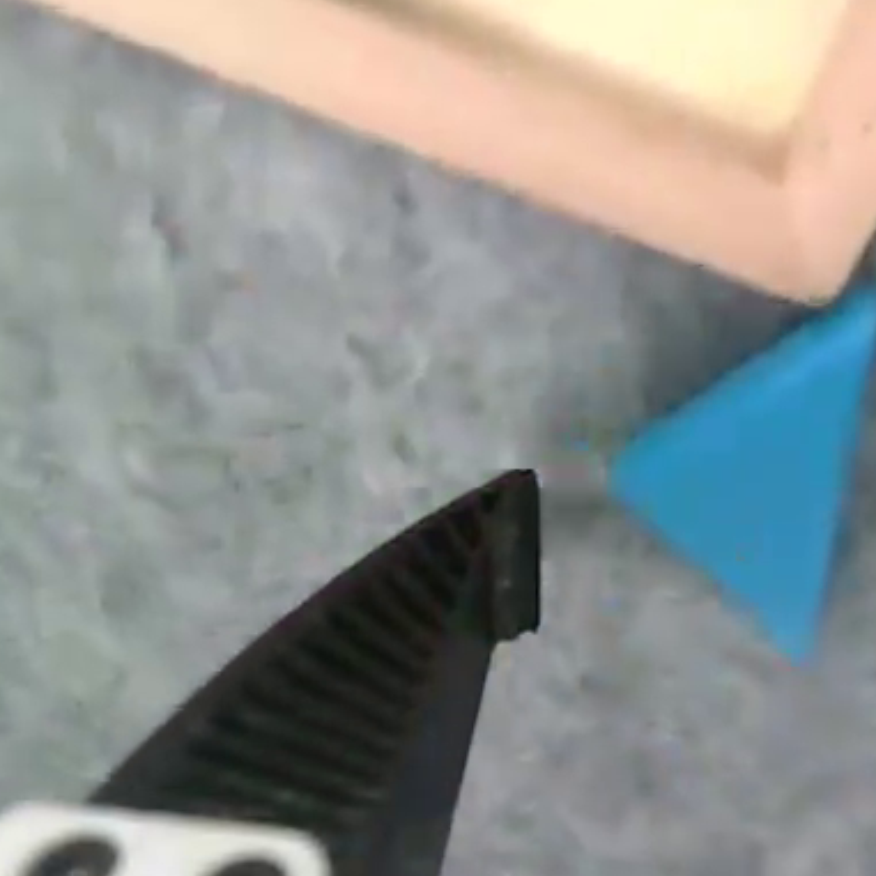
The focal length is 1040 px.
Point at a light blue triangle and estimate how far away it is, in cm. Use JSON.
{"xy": [762, 481], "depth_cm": 11.9}
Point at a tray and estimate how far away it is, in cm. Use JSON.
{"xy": [546, 159], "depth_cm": 10.6}
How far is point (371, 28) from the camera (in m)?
0.102
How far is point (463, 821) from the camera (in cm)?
15.8
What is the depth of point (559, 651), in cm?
14.3
